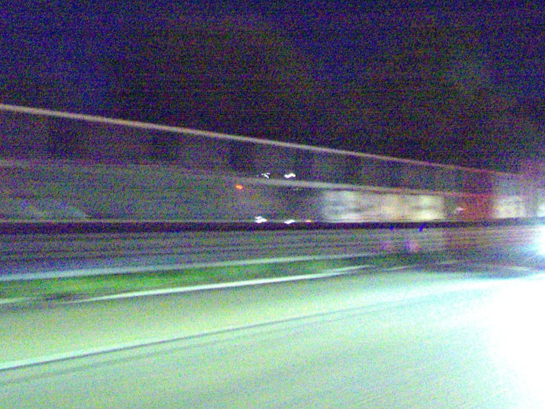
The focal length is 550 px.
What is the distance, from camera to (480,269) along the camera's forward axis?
16.3 m

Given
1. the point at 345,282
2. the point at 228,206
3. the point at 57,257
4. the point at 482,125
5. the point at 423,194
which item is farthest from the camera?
the point at 482,125

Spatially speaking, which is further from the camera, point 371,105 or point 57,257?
point 371,105

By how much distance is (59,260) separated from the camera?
36.5ft

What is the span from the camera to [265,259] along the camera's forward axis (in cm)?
1306

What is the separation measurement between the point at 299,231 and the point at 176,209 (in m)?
3.17

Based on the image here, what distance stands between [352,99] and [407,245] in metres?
8.80

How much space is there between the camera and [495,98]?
97.7 feet

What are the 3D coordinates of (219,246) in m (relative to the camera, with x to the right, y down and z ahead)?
(-1.17, 0.89, 12.08)

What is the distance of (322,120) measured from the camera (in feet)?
77.4

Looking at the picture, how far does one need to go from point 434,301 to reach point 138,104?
14396 millimetres

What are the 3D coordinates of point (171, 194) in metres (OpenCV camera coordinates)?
(-2.46, -0.24, 13.19)

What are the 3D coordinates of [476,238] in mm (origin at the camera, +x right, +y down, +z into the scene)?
(7276, 1183, 20541)

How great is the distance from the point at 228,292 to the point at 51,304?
10.6 feet

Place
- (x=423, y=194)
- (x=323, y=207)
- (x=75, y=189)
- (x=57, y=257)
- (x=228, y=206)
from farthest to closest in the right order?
(x=423, y=194) > (x=323, y=207) > (x=228, y=206) > (x=75, y=189) > (x=57, y=257)

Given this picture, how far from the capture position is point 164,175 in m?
13.1

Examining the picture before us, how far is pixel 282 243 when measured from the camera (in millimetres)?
13480

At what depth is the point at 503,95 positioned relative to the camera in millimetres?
30605

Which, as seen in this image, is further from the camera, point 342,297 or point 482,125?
point 482,125

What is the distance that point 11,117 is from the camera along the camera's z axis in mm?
10681

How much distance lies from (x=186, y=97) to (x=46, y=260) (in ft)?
32.5

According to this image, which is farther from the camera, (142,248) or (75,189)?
(75,189)

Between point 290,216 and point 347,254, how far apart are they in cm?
214
